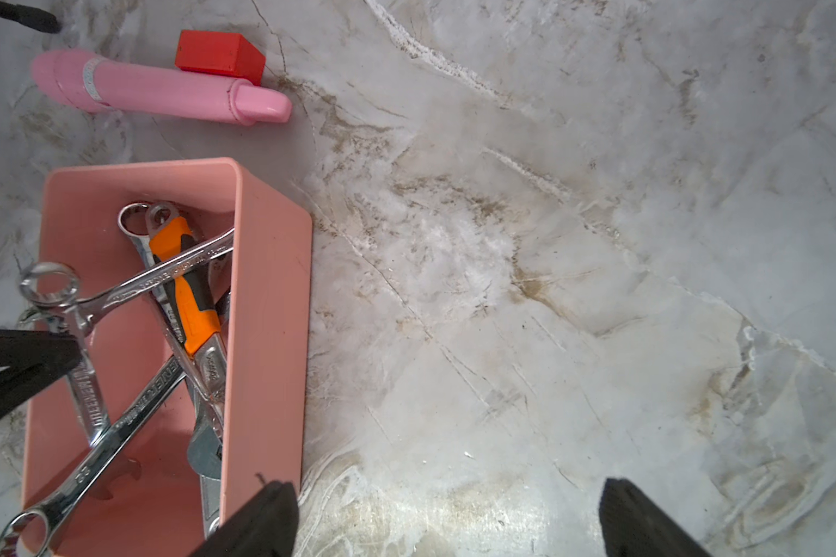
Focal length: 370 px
In gripper-forward terms, how far away is the red block at 220,54 from the tips in millimeters?
264
I'm aiming for the red block at 220,54: left or right from here?
left
What translation of the gripper, in its own frame, lands the fingertips on the pink stick at 163,89 in millimeters? Count left and down and forward as positive.
[230, -91, 259]
